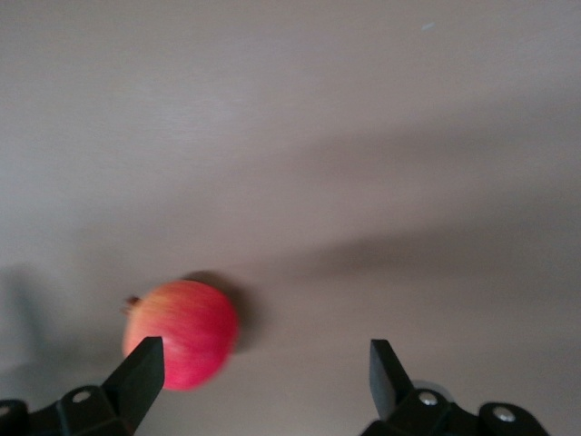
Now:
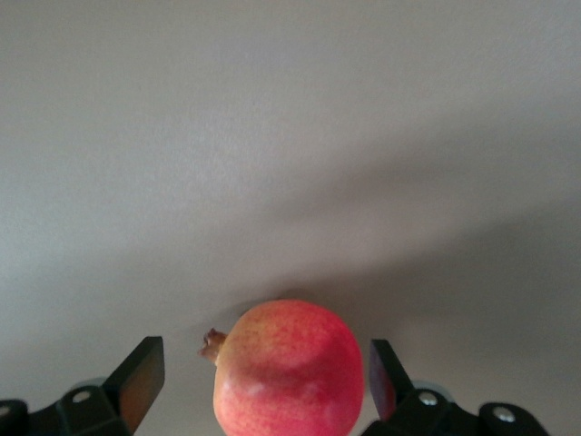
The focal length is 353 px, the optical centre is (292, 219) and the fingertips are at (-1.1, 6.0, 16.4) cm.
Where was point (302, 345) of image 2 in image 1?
[185, 314]
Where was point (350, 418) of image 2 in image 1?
[215, 365]
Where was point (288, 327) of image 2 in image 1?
[179, 301]
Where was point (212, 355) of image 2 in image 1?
[127, 313]
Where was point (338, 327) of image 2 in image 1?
[216, 303]
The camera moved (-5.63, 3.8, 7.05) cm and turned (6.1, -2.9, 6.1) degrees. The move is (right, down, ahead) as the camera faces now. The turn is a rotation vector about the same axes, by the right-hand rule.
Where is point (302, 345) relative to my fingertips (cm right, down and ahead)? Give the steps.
Match in image 1: (185, 314)
Lens distortion: small
With the camera's turn undone = (185, 314) rotated by (-6.1, 2.9, -6.1) degrees = (214, 364)
Disparity in x = 214 - 302 = -88 px
Pixels from centre = 214 - 292 = -78 px
Depth = (focal length * move right - pixels from centre * move ahead) / disparity = (353 * (-5.63) - (-78) * 7.05) / (-88) = (-1987.39 - (-549.9)) / (-88) = -1437.49 / (-88) = 16.3 cm
Right of the camera = (x - centre x) * depth / focal length = (302 - 292) * 16.3 / 353 = 0.5 cm
Down from the camera = (y - centre y) * depth / focal length = (345 - 219) * 16.3 / 353 = 5.8 cm
Offset = (right, down, depth) - fingertips = (0.5, 5.8, 16.3) - (-1.1, 6.0, 16.4) = (1.6, -0.2, -0.1) cm
Would the fingertips close on that exact spot? yes
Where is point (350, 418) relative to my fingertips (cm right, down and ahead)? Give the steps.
Match in image 1: (215, 365)
Lens distortion: small
With the camera's turn undone = (215, 365) rotated by (-6.1, 2.9, -6.1) degrees = (249, 417)
Disparity in x = 249 - 350 = -101 px
Pixels from centre = 249 - 292 = -43 px
Depth = (focal length * move right - pixels from centre * move ahead) / disparity = (353 * (-5.63) - (-43) * 7.05) / (-101) = (-1987.39 - (-303.15)) / (-101) = -1684.24 / (-101) = 16.7 cm
Right of the camera = (x - centre x) * depth / focal length = (350 - 292) * 16.7 / 353 = 2.7 cm
Down from the camera = (y - centre y) * depth / focal length = (418 - 219) * 16.7 / 353 = 9.4 cm
Offset = (right, down, depth) - fingertips = (2.7, 9.4, 16.7) - (-1.1, 6.0, 16.4) = (3.8, 3.4, 0.3) cm
Would the fingertips close on that exact spot? no
